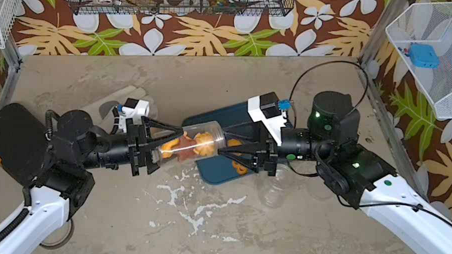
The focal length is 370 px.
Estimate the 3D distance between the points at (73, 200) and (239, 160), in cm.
28.9
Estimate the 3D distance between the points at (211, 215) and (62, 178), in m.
0.432
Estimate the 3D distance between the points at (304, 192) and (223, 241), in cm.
25.0
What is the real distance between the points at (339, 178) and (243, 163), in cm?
15.7
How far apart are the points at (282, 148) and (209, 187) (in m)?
0.362
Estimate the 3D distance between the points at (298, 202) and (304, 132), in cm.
37.1
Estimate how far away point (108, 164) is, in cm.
65.3
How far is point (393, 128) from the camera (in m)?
1.129
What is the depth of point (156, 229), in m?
0.878
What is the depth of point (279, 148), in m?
0.624
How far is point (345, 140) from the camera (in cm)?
57.3
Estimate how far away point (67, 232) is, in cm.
85.9
